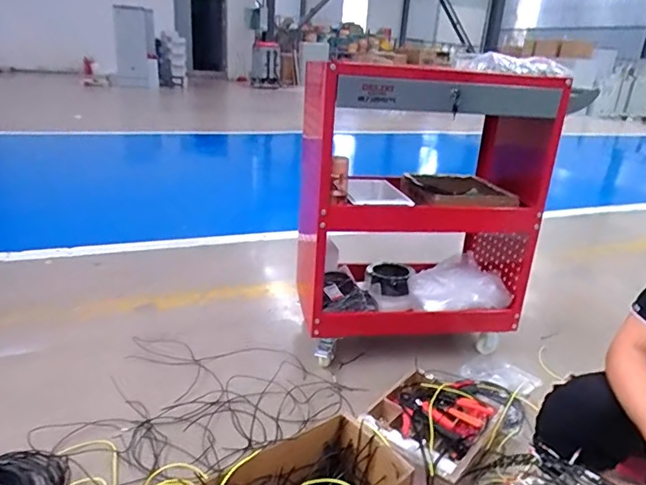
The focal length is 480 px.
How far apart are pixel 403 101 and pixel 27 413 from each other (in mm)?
1339

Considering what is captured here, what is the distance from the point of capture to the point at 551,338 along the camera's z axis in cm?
177.2

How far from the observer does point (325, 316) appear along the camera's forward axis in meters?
1.46

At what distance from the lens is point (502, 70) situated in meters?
1.34

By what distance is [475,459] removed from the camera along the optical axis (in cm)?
111.7

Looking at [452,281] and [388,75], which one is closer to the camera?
[388,75]

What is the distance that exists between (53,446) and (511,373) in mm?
1312

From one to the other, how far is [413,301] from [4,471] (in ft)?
3.90

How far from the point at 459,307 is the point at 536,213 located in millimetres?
385

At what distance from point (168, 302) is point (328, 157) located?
906mm

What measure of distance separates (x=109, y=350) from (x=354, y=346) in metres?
0.78

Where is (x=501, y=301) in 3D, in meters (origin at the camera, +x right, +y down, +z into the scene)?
(0.589, 0.196, 1.594)

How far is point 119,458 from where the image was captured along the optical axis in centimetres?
114.0

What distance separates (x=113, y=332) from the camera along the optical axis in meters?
1.59

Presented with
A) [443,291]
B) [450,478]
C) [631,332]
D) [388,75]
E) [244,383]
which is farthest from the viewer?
[443,291]

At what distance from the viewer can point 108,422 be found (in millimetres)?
1252

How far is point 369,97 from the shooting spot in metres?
1.28

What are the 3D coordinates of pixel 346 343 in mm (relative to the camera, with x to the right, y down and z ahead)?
(78, 333, 1595)

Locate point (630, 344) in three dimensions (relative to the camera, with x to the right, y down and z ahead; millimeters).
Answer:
(523, 174, 822)

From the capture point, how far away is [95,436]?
3.937ft

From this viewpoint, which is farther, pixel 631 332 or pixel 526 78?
pixel 526 78

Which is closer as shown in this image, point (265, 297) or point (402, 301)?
point (402, 301)

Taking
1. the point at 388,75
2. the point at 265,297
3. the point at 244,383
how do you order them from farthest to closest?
the point at 265,297 > the point at 244,383 > the point at 388,75
